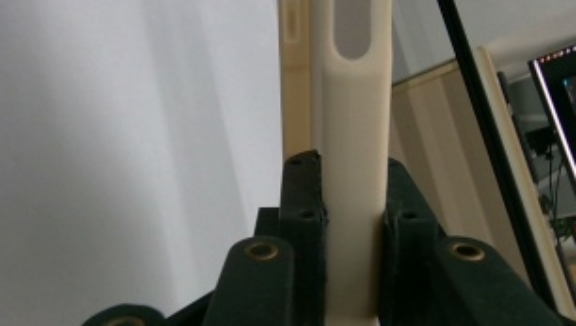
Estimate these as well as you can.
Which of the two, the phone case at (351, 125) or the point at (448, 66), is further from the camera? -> The point at (448, 66).
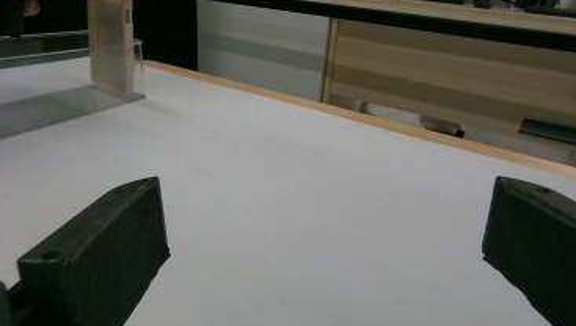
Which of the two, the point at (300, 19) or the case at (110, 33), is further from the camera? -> The point at (300, 19).
